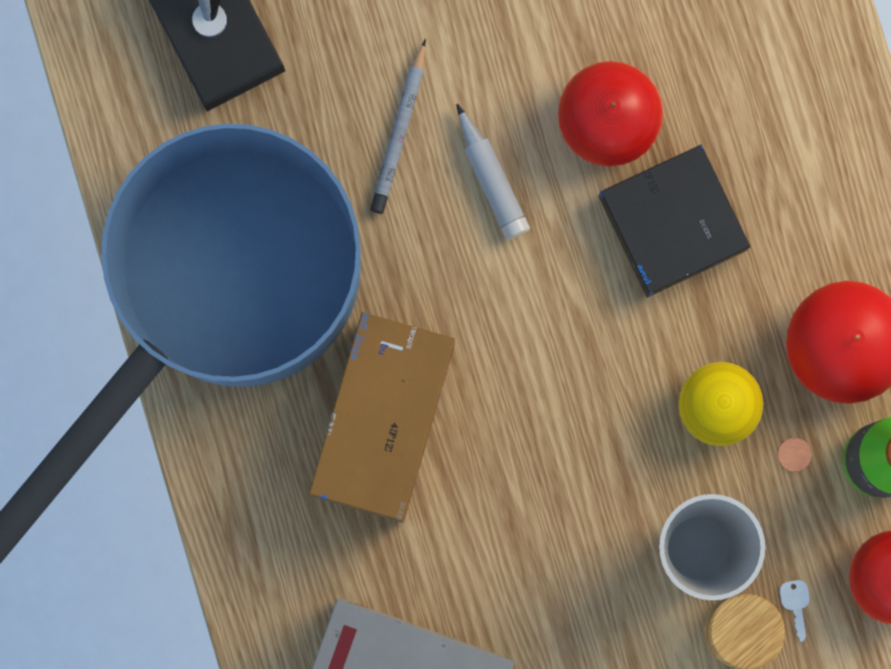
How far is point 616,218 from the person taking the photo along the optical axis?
197.9cm

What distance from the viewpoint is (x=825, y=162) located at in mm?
2010

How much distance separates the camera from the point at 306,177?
2.006 m

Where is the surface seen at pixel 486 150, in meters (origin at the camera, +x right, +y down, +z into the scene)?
(0.028, -0.125, 1.994)

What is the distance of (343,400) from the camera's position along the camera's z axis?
75.75 inches

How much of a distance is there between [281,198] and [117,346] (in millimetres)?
892

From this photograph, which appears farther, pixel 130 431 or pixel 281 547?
pixel 130 431

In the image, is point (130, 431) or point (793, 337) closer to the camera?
point (793, 337)

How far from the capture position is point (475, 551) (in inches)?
78.30

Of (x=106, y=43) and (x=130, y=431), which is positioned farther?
(x=130, y=431)

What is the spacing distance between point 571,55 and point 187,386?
350 mm

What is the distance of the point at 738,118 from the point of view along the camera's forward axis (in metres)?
2.013

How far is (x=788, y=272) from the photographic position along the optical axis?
2004 mm

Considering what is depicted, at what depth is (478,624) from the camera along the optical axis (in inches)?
78.14

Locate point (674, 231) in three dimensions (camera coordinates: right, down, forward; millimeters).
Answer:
(155, -70, 1978)

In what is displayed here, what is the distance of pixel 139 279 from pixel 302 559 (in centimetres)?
22.2

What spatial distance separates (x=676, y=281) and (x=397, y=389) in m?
0.208
